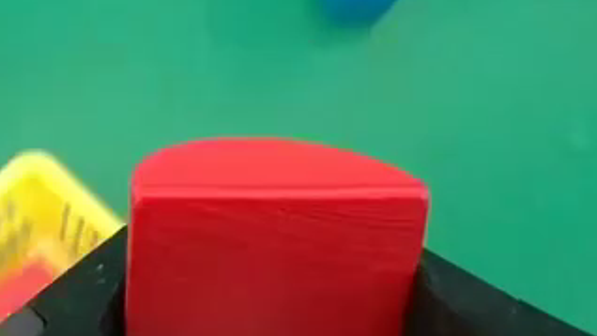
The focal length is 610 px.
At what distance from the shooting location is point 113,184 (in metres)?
0.25

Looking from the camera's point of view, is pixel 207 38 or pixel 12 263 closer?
pixel 12 263

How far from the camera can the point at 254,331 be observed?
8.1cm

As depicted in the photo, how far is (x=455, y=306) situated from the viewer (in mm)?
76

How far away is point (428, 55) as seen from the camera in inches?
12.39

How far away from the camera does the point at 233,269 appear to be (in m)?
0.08

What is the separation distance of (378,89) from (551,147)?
90 mm

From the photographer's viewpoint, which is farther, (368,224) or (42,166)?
(42,166)

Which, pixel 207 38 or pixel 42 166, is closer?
pixel 42 166

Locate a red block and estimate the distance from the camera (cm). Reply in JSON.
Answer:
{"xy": [273, 263], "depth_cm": 7.9}

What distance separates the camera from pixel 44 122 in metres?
0.25

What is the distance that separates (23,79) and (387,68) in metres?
0.17

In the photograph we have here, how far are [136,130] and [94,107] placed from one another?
2.1cm

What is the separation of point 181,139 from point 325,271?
0.19 meters

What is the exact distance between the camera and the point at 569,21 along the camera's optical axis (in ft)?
1.13

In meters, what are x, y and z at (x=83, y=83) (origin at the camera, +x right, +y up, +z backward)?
(-0.096, 0.038, -0.258)

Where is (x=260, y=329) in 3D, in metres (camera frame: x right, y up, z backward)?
(-0.005, -0.021, -0.081)

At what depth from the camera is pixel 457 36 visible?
1.058 feet
